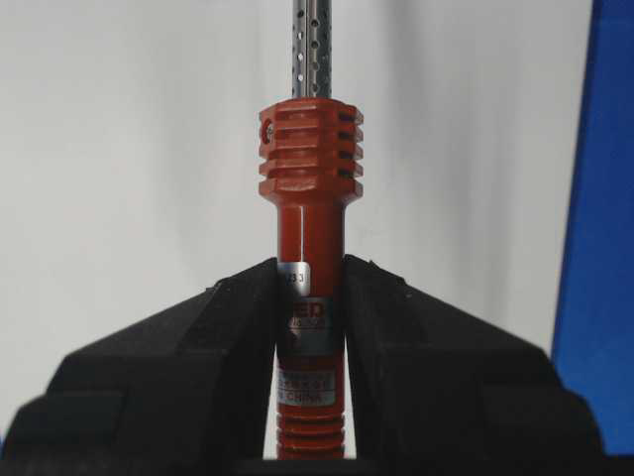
Query: What is the Euclidean distance between the soldering iron seen at (308,159) and pixel (415,336) (centimetres)? Tell me briefly.
Result: approx 6.4 centimetres
Query: Which is nearest the camera out of pixel (191,245) and the soldering iron seen at (308,159)? Answer in a sentence.
Result: The soldering iron seen at (308,159) is closer.
Query: Compute the depth of pixel (19,129) in camera coordinates. Measure in centimetres. Answer in a sentence.
Result: Its depth is about 21.9 centimetres.
